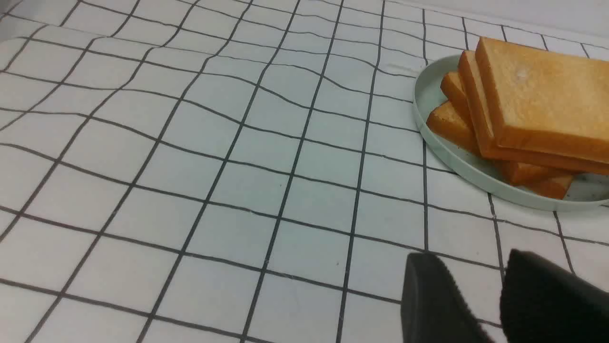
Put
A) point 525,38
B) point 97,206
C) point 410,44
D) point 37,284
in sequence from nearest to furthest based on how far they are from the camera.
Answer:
point 37,284
point 97,206
point 410,44
point 525,38

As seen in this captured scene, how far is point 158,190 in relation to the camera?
0.268 meters

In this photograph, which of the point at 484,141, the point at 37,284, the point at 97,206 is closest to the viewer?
the point at 37,284

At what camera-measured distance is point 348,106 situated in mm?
358

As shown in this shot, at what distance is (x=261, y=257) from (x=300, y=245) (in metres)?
0.025

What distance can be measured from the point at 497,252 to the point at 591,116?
0.106 m

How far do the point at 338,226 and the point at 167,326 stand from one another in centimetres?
11.4

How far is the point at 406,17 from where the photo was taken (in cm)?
48.4

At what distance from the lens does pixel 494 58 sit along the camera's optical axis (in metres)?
0.313

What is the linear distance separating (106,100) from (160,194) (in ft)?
0.325

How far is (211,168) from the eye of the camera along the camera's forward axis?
28.7 cm

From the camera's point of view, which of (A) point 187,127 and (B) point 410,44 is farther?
(B) point 410,44

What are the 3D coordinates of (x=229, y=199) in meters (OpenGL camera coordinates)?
(-0.049, -0.015, -0.272)

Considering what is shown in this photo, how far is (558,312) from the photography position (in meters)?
0.093

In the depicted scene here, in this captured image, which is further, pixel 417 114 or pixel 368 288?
pixel 417 114

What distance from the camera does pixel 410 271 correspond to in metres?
0.110

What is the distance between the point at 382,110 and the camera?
1.191 feet

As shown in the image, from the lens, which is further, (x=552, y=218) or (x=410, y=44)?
(x=410, y=44)

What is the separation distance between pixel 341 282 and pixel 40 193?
7.21 inches

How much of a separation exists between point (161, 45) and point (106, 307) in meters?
0.239

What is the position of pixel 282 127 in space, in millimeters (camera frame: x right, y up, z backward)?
(-18, 38, -327)

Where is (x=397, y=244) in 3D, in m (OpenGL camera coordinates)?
(0.057, -0.042, -0.269)

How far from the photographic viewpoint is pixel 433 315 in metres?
0.088
